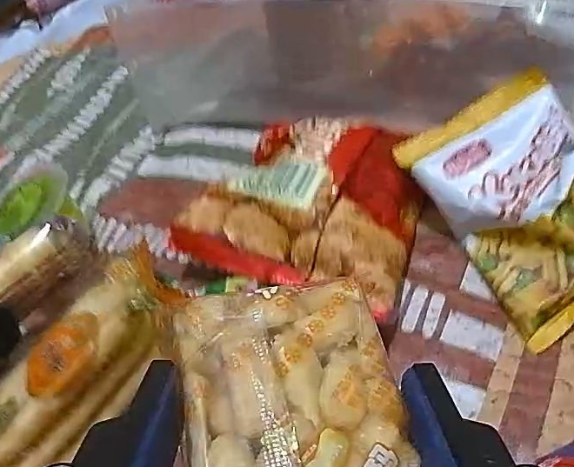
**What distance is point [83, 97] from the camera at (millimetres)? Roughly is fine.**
345 mm.

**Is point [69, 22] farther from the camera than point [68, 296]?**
Yes.

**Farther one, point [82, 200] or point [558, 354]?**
Point [82, 200].

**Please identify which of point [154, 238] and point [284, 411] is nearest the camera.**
Point [284, 411].

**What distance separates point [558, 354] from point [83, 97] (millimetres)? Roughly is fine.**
325 mm.

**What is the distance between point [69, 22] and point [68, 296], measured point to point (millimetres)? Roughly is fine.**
849 mm.

